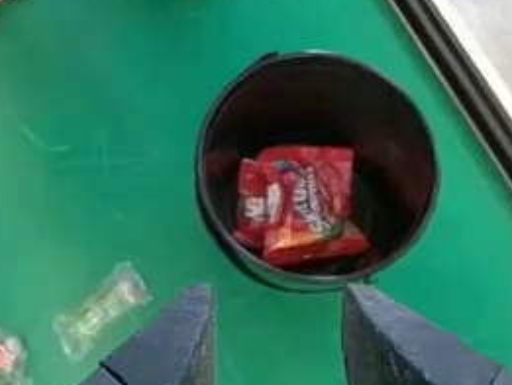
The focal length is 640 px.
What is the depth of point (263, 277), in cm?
38.6
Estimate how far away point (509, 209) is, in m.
0.499
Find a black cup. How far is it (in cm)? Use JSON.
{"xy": [308, 99], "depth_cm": 44.1}
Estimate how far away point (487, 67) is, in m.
0.515
